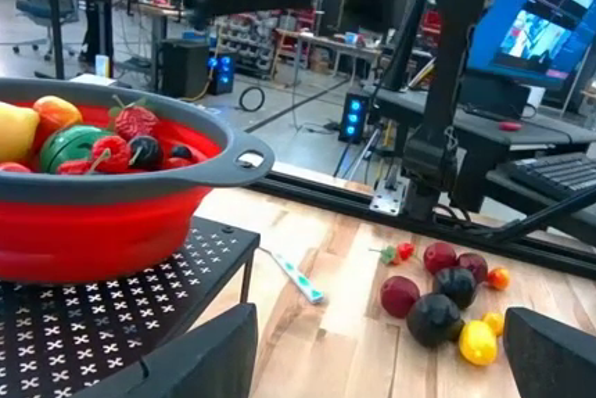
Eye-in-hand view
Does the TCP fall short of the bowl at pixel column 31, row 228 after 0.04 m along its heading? Yes
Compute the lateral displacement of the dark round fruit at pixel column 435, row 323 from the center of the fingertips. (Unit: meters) right 0.082
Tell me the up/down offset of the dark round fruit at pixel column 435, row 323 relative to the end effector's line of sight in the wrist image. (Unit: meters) down 0.170
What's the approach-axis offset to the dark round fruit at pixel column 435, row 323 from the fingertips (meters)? 0.296
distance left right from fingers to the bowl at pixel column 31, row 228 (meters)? left 0.148
